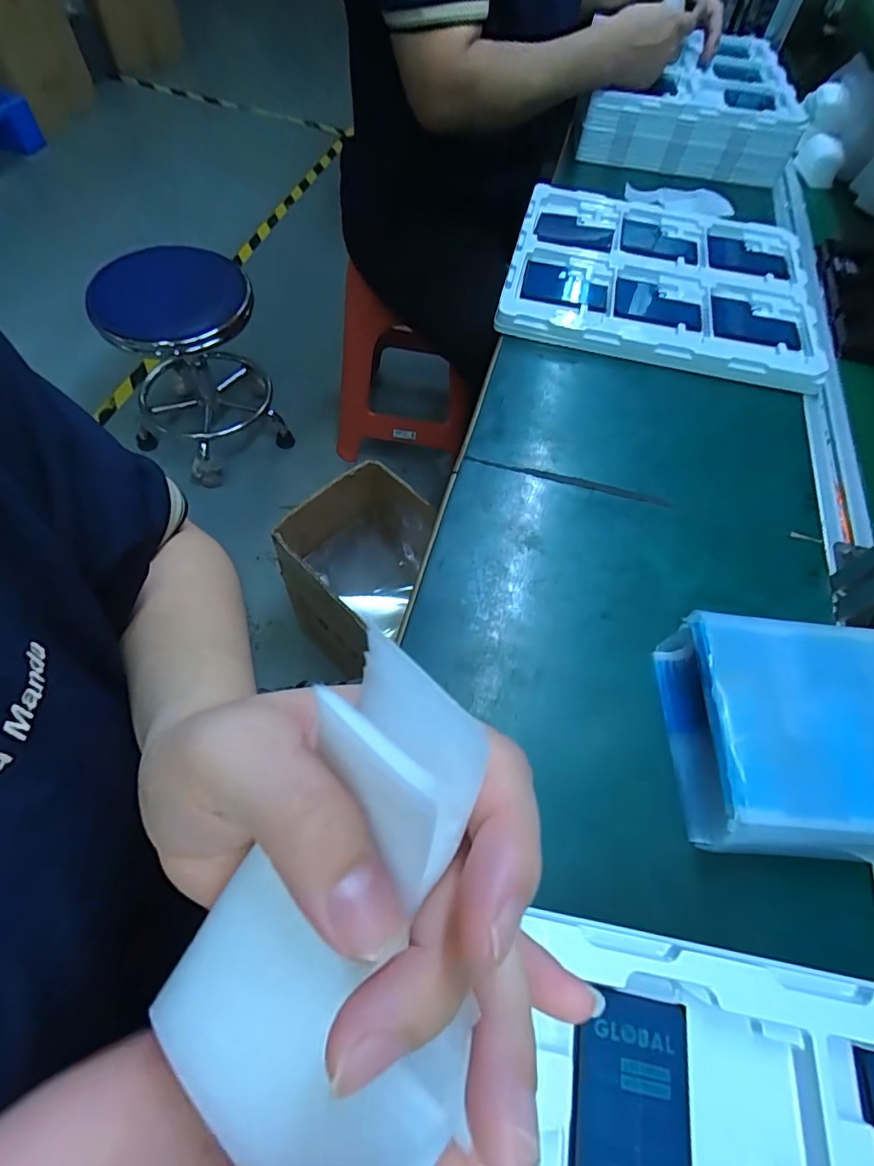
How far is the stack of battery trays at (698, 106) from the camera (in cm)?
74.6
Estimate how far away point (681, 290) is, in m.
0.55
